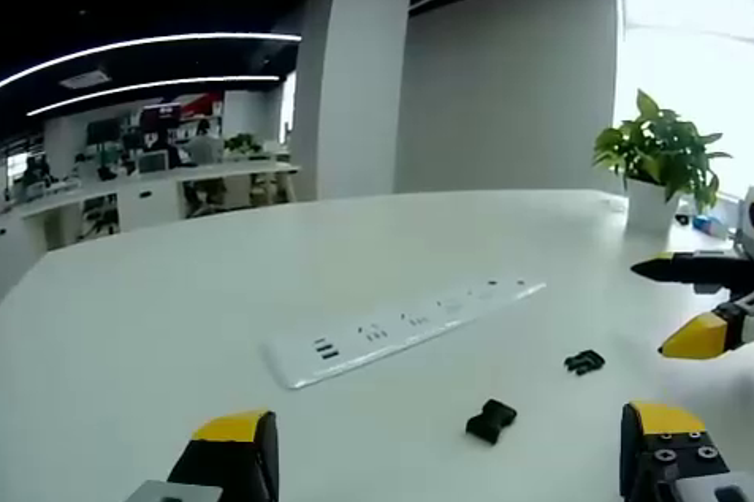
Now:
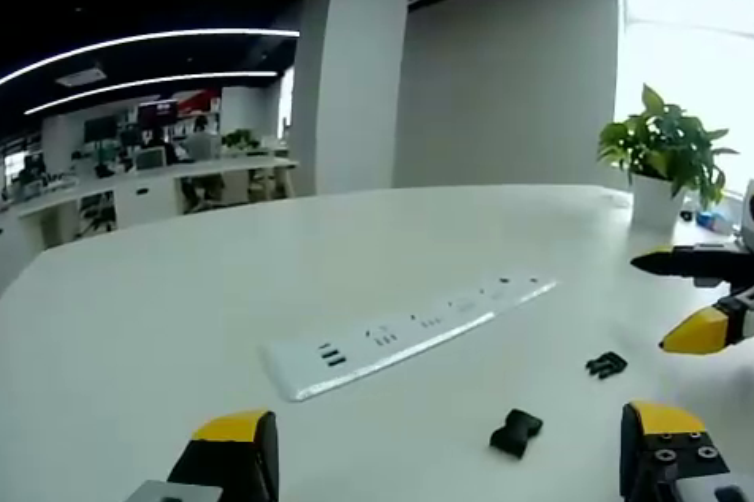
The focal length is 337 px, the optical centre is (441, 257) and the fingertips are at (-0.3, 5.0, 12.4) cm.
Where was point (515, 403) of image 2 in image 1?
[493, 394]
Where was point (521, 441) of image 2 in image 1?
[495, 428]
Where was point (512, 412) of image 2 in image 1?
[489, 402]
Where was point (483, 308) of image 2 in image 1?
[471, 308]
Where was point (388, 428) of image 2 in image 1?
[375, 414]
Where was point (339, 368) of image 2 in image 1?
[333, 360]
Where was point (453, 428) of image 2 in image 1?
[436, 418]
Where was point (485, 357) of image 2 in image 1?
[469, 352]
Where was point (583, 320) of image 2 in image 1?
[569, 321]
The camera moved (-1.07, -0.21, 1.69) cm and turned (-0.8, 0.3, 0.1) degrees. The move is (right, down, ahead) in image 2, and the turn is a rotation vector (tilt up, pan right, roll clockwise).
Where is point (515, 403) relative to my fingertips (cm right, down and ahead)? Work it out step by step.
In image 1: (493, 394)
Lens distortion: too large to triangulate
Depth by eye ≈ 18.6 cm
Right of the camera ≈ 4.5 cm
Down from the camera ≈ 8.8 cm
From the fingertips = (right, down, depth) - fingertips = (4.5, 8.8, 18.6) - (-0.3, 5.0, 12.4) = (4.8, 3.8, 6.2) cm
Would closing now pinch that exact spot? no
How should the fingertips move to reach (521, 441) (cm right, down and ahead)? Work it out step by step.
In image 1: (495, 428)
Lens distortion: too large to triangulate
Depth by eye ≈ 15.1 cm
Right of the camera ≈ 4.1 cm
Down from the camera ≈ 9.4 cm
From the fingertips = (right, down, depth) - fingertips = (4.1, 9.4, 15.1) - (-0.3, 5.0, 12.4) = (4.4, 4.4, 2.7) cm
Would closing now pinch that exact spot? no
